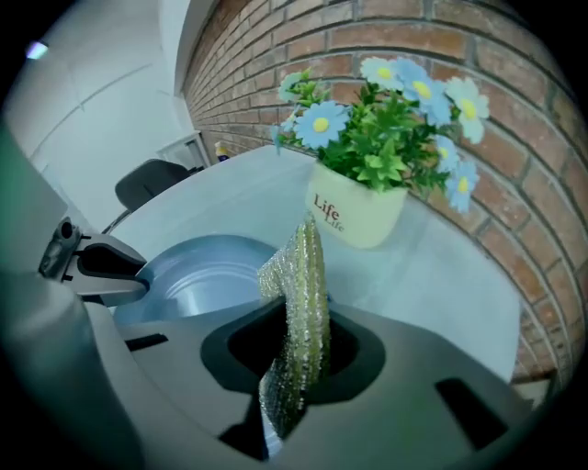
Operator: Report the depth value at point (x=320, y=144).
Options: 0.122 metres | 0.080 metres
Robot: 0.080 metres
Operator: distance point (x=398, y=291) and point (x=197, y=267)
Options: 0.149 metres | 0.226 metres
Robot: 0.226 metres
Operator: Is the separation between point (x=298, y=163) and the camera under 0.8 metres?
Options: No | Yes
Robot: Yes
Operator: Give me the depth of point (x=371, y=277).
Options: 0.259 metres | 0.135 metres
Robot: 0.135 metres
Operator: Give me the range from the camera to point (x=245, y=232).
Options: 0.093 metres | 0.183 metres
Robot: 0.183 metres
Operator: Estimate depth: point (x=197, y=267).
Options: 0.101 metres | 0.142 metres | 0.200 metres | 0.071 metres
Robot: 0.142 metres
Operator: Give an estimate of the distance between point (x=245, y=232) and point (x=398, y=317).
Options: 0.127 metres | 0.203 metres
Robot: 0.203 metres
